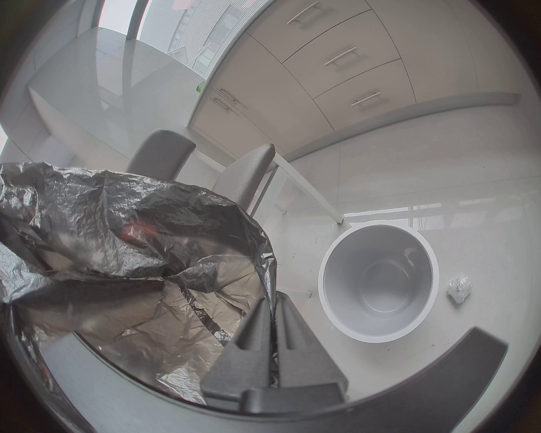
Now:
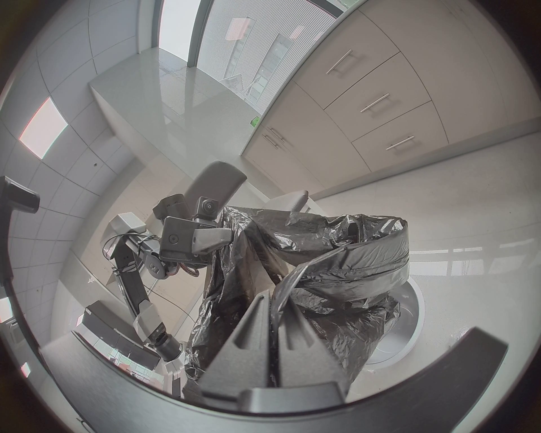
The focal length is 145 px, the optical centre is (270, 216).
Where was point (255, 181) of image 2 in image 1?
[207, 151]
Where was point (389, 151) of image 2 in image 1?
[354, 107]
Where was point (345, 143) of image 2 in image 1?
[306, 99]
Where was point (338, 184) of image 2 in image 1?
[299, 147]
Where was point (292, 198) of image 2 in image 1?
[255, 154]
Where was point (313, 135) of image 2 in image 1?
[269, 92]
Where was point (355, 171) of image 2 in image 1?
[317, 131]
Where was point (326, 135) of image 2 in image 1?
[284, 92]
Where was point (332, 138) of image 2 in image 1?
[291, 95]
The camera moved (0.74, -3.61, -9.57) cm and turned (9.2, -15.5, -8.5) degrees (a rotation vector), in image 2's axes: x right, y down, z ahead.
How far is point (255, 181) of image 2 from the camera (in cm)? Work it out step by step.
Same point in image 1: (207, 151)
Lens distortion: too large to triangulate
Estimated depth ≈ 127.6 cm
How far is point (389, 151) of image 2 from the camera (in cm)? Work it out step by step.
Same point in image 1: (354, 107)
Lens distortion: too large to triangulate
Estimated depth ≈ 56.9 cm
